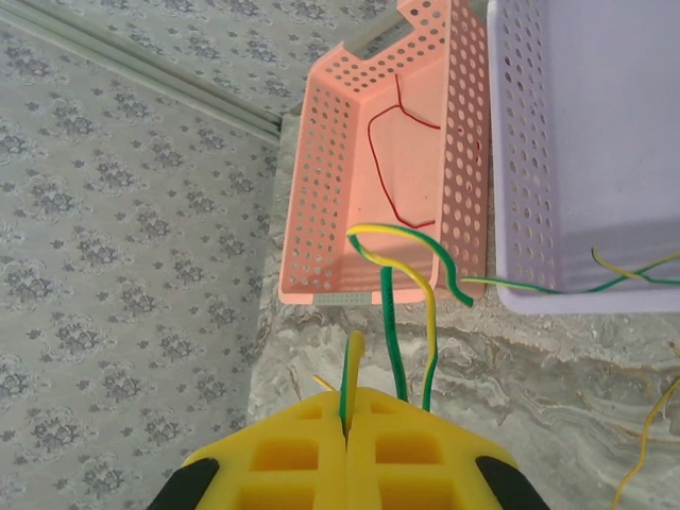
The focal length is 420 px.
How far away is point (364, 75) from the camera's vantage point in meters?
0.50

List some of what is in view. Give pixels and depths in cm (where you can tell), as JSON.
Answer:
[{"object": "salmon basket", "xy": [320, 191], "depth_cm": 49.7}, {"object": "lilac basket", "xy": [499, 159], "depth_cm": 28.2}, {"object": "green-and-yellow cable", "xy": [388, 320]}, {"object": "thin red cable", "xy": [372, 149]}]

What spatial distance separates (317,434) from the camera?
2.83 inches

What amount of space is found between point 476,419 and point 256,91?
0.61 metres

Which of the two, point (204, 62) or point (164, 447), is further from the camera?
point (204, 62)

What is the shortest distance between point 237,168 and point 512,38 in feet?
1.71

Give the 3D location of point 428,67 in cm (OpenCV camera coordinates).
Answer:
(9.8, -21.2, 46.5)

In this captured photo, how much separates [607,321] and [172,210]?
586 millimetres

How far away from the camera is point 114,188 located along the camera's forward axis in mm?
594

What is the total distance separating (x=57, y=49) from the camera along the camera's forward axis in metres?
0.57

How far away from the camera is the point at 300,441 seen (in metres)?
0.07

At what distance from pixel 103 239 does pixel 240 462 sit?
0.60 m

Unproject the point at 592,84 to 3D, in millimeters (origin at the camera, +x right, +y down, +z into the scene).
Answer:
(197, -134, 323)

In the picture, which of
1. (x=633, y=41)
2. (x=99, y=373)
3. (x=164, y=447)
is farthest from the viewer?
(x=164, y=447)

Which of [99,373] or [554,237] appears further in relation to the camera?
[99,373]

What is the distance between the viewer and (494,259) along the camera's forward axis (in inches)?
14.05

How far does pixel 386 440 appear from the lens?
71mm

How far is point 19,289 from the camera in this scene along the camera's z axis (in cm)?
50.4
